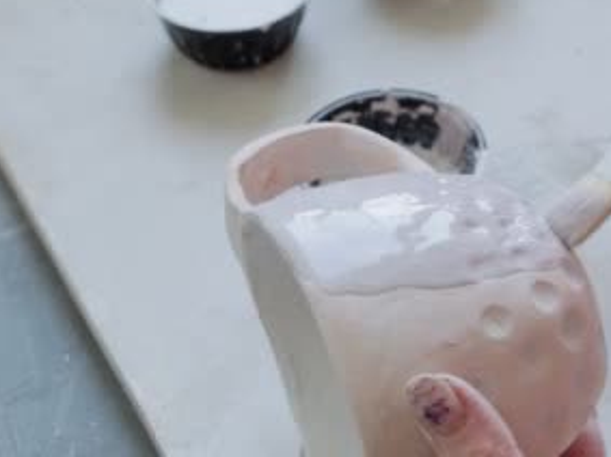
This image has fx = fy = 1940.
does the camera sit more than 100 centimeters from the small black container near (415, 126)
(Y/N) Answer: N.
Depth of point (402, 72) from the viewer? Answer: It's 87.2 centimeters away.
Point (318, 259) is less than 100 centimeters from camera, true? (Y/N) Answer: Y.
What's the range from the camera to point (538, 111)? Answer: That's 85.0 centimeters.
